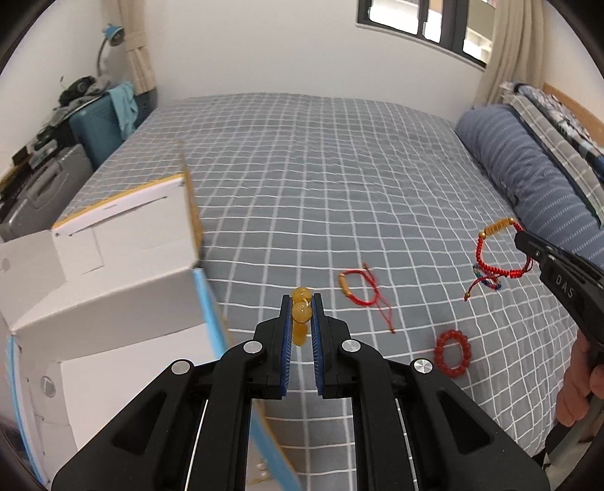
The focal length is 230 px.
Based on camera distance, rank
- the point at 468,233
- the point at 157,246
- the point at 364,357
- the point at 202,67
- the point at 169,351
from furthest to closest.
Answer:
the point at 202,67 > the point at 468,233 > the point at 157,246 > the point at 169,351 > the point at 364,357

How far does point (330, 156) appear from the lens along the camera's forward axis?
0.608 m

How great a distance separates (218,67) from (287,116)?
1.532ft

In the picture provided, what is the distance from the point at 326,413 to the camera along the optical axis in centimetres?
21.7

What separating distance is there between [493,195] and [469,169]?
148 millimetres

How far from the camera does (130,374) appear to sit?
212mm

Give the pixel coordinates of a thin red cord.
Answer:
(359,289)

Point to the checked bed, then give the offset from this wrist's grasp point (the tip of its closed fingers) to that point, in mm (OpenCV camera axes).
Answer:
(321, 181), offset (49, -189, 394)

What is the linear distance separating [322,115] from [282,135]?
0.717 ft

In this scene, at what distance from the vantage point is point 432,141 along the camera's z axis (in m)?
0.744

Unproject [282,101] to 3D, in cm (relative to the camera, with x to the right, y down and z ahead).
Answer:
(-7.4, -61.1, 82.4)

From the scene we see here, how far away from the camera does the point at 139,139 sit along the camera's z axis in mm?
685

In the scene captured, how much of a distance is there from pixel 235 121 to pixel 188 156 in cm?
25.6

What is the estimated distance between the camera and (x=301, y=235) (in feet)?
1.312

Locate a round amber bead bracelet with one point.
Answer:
(301, 314)

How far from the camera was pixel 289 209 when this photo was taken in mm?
448

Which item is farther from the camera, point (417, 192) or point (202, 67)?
point (202, 67)

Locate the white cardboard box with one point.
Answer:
[113,287]

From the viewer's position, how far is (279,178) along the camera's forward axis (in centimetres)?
52.4

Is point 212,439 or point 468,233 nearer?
point 212,439

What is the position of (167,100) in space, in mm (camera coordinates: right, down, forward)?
(-678, -750, 858)
